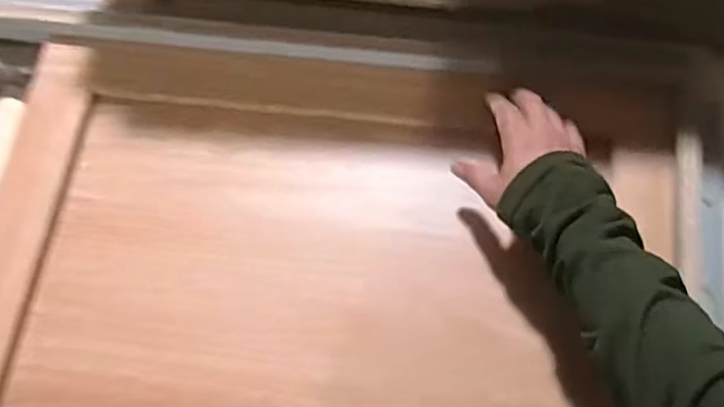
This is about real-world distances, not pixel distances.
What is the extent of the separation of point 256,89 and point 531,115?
26.0 centimetres

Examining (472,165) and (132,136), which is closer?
(472,165)

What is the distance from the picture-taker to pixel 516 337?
20.64 inches

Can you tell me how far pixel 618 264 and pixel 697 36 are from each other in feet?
1.128

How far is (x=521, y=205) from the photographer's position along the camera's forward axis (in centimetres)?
47.4

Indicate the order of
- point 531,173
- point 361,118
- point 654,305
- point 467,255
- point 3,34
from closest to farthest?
point 654,305 < point 531,173 < point 467,255 < point 361,118 < point 3,34

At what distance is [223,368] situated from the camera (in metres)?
0.558

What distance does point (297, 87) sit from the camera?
2.071 ft

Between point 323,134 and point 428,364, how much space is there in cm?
22.9

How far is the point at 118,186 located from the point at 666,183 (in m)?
0.477

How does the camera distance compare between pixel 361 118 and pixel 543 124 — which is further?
pixel 361 118

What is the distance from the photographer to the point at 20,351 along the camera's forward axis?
22.80 inches

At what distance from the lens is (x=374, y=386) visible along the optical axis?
535 mm

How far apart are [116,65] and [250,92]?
5.00 inches

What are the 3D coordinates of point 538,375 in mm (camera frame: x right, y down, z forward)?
(148, 144, 509)

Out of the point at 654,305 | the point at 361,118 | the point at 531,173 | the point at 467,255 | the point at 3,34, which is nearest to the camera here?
the point at 654,305

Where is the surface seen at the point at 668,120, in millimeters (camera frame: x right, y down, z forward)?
(276, -75, 539)

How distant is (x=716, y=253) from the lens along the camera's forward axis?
1.694 ft

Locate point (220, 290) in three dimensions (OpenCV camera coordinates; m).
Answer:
(-0.112, 0.075, 0.574)

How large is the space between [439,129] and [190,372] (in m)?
0.298

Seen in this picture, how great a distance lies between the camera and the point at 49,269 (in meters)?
0.602

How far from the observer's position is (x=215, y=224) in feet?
1.923

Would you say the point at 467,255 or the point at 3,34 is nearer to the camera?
the point at 467,255
